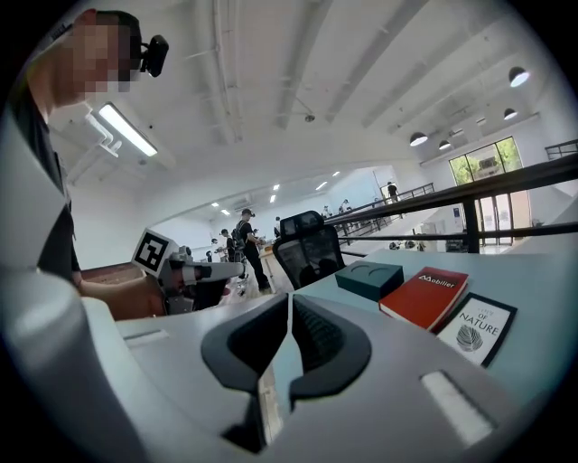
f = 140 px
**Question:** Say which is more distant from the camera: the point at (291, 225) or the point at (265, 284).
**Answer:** point at (265, 284)

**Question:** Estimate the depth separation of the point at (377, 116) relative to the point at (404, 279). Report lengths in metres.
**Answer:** 2.60

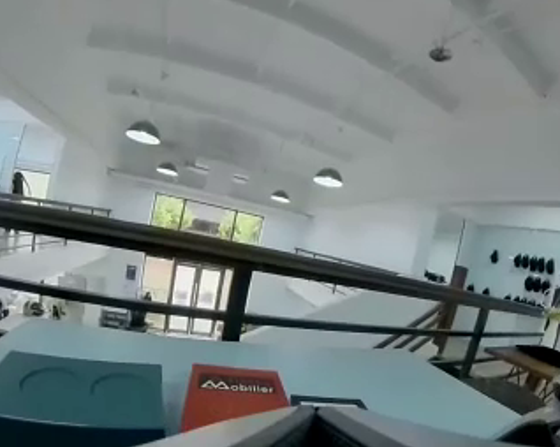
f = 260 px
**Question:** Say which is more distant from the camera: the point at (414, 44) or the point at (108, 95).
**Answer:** point at (108, 95)

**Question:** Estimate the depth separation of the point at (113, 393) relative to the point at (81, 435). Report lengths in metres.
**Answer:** 0.07

